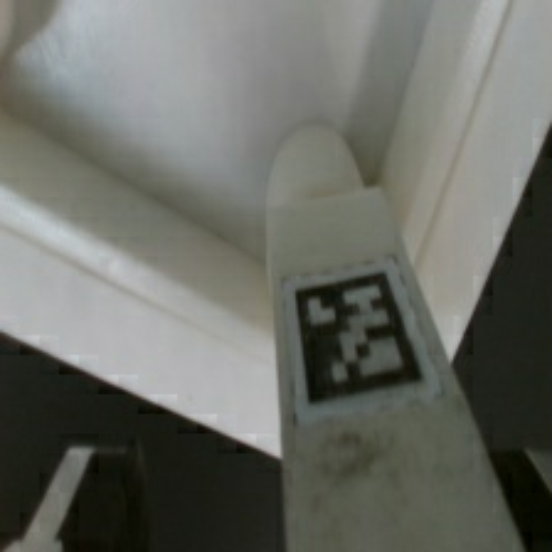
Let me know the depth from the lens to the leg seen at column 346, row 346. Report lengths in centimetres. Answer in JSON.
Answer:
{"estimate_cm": 7.6}
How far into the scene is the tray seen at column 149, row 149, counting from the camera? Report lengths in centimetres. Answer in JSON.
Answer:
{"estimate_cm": 13.4}
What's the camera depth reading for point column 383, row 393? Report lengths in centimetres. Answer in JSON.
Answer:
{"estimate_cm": 6.9}
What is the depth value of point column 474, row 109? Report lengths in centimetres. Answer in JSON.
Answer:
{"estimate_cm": 10.4}
